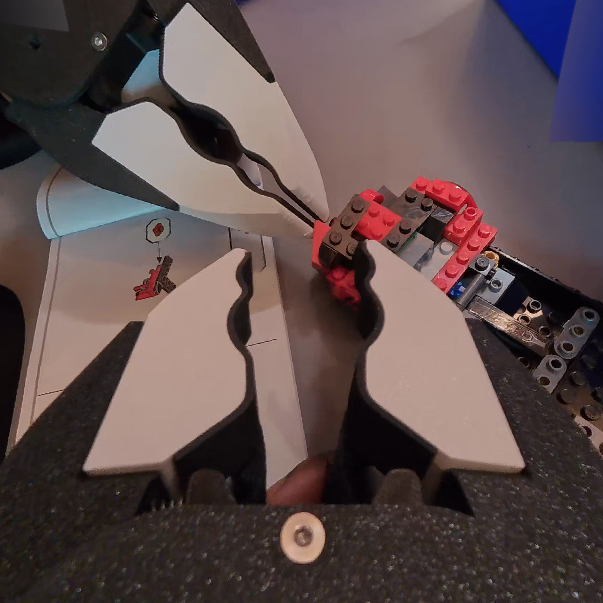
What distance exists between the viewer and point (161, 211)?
0.212 metres

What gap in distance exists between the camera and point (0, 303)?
201 millimetres

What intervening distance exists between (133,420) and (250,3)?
339mm

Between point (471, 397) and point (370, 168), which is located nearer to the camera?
point (471, 397)

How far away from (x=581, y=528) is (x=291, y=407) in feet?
0.363

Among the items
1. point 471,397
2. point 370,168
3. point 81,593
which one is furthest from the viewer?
point 370,168

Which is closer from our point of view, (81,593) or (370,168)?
(81,593)

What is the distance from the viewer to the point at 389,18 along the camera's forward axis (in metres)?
0.248

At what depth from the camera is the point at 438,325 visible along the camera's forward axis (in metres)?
0.090

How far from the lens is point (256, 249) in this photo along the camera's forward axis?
190 millimetres

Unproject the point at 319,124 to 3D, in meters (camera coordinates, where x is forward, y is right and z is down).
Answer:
(0.220, 0.011, -0.108)

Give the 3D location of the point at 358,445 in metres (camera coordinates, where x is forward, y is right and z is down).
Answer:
(0.078, 0.012, 0.029)

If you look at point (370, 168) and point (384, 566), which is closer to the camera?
point (384, 566)

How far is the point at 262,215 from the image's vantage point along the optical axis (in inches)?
5.77

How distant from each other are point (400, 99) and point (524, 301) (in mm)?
140

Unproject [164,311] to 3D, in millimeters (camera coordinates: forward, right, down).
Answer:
(96, -35, 2)

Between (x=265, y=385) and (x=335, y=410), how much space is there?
0.031 metres

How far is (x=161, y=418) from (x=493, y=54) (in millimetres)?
266

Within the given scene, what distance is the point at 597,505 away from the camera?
0.190 feet

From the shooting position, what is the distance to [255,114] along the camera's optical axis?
0.451 feet

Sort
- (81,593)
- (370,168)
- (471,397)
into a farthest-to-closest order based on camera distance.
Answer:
(370,168) > (471,397) > (81,593)

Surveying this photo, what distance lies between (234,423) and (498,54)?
0.854ft

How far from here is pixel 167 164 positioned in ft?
0.466
